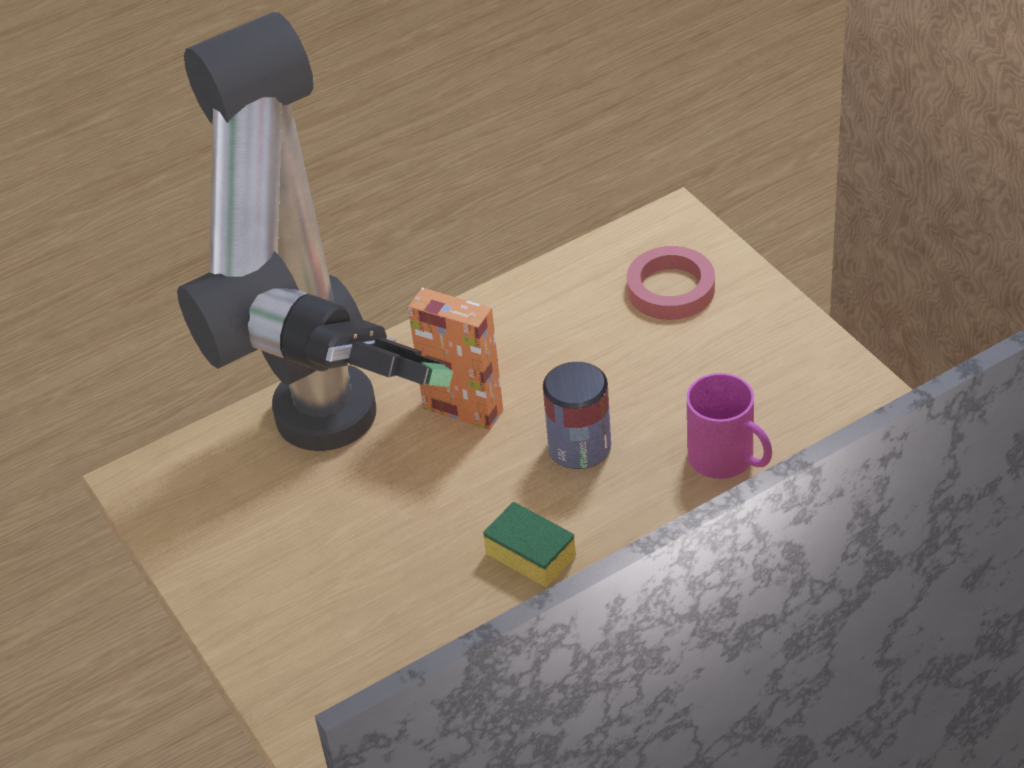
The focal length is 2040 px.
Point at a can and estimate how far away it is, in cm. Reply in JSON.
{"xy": [577, 414], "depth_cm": 228.6}
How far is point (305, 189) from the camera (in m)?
2.197
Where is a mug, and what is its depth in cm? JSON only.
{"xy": [723, 427], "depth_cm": 226.9}
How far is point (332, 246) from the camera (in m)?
4.082
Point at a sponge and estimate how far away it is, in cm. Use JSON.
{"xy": [529, 544], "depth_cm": 223.3}
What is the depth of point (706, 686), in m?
2.009
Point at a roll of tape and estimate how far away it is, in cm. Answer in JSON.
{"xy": [670, 303], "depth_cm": 250.4}
